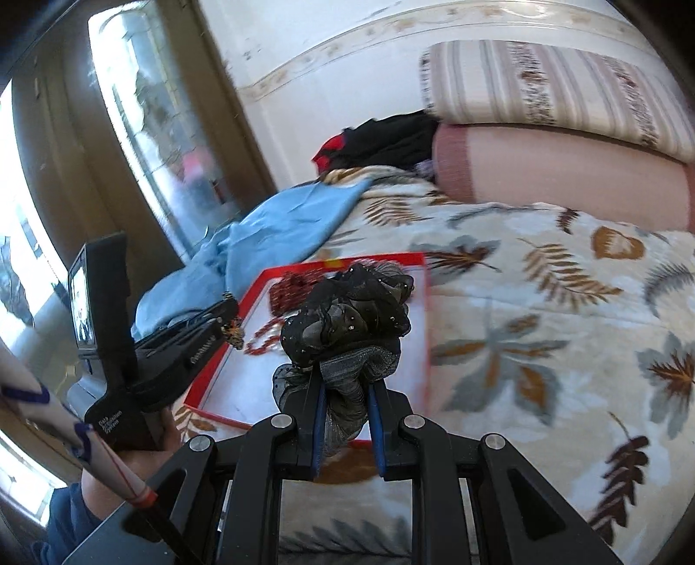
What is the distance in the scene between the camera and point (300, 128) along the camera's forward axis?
3.282 ft

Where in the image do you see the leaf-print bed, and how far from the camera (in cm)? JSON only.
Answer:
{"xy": [543, 304], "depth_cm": 25.3}

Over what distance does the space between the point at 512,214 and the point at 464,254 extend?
183 millimetres

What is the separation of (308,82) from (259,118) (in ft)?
1.098

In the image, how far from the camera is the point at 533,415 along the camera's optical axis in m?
0.172

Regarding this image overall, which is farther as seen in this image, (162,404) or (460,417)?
(460,417)

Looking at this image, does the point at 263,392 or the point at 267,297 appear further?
the point at 267,297

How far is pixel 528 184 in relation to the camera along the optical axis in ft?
1.433

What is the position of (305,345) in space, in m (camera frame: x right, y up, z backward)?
(-0.015, -0.018, -0.105)

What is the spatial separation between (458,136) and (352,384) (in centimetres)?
63.6

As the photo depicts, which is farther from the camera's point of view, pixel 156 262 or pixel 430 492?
pixel 156 262

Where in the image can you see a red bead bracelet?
(261,341)

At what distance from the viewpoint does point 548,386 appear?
0.185m

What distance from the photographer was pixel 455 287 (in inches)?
12.74

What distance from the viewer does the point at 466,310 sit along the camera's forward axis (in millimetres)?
289

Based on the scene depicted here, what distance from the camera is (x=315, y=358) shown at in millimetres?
108

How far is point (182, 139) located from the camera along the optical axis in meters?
0.798

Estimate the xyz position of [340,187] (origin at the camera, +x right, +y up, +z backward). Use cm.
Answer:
(-0.7, 32.3, -71.7)

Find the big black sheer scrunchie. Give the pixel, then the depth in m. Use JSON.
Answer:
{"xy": [348, 311], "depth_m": 0.112}

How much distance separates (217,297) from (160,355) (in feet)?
0.962
